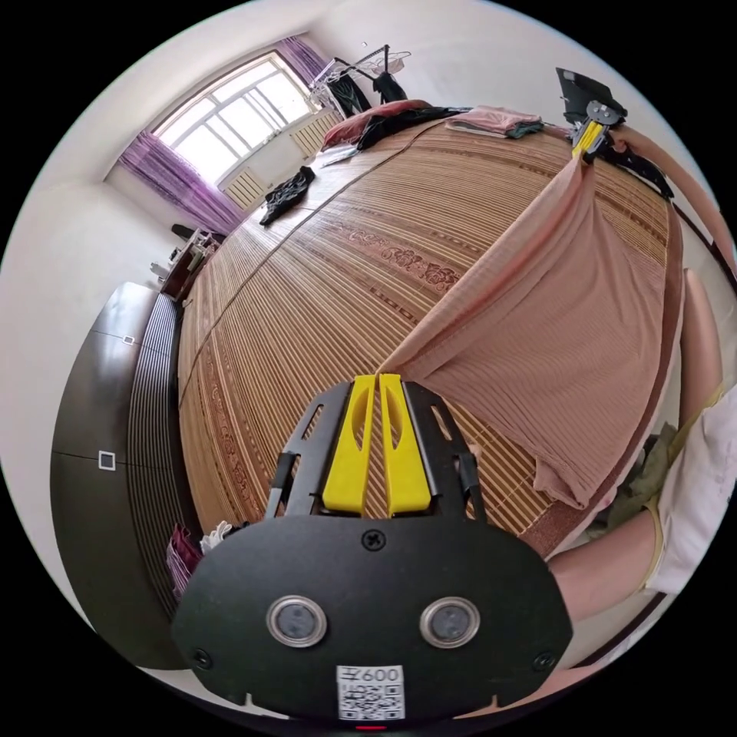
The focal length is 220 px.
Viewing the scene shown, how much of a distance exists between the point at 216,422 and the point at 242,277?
2.312ft

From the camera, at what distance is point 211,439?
667 millimetres

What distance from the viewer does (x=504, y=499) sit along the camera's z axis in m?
0.287

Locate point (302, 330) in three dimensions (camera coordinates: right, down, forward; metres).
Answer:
(-0.197, -0.128, 0.593)

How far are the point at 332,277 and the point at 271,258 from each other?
0.456 meters

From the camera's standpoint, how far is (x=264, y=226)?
41.22 inches

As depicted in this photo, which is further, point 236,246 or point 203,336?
point 236,246

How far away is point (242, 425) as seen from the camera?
0.591 meters

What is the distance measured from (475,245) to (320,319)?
447 mm

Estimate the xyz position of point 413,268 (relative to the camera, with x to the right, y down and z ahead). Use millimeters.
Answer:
(102, -266, 497)

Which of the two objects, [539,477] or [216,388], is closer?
[539,477]

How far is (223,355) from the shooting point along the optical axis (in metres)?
0.756

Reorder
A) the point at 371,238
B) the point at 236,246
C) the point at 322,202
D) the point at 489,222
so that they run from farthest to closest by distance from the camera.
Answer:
1. the point at 236,246
2. the point at 322,202
3. the point at 371,238
4. the point at 489,222

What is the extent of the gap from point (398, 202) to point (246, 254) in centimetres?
91.3

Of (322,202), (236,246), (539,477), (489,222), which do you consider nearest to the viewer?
(539,477)

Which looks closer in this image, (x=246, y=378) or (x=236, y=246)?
(x=246, y=378)

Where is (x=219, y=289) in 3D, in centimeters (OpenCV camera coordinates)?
(-89.0, -50.4, 103.0)

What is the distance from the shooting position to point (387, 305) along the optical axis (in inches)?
19.61

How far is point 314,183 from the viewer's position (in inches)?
38.78

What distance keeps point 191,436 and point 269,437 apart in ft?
2.001

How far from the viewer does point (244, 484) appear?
20.70 inches

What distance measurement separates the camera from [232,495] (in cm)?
54.2

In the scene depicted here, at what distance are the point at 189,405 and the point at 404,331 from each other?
1074 millimetres
